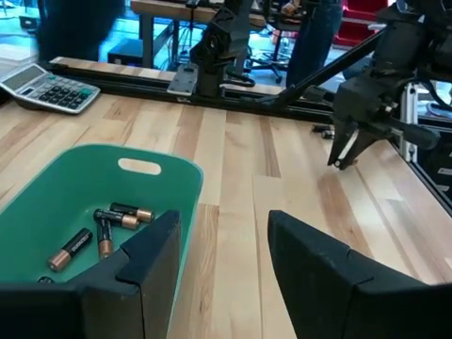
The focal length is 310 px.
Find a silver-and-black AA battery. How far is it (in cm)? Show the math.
Position in the image: (75, 245)
Endpoints: (51, 269), (89, 231)
Size in the image = √((89 − 51)² + (269 − 231)²) = 54 px
Physical size ≈ 4.8 cm
Distance from the camera = focal length × physical size ÷ size in the image = 310 × 4.8 ÷ 54 = 27.6 cm
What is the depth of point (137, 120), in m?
0.548
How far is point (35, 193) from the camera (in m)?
0.266
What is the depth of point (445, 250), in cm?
36.0
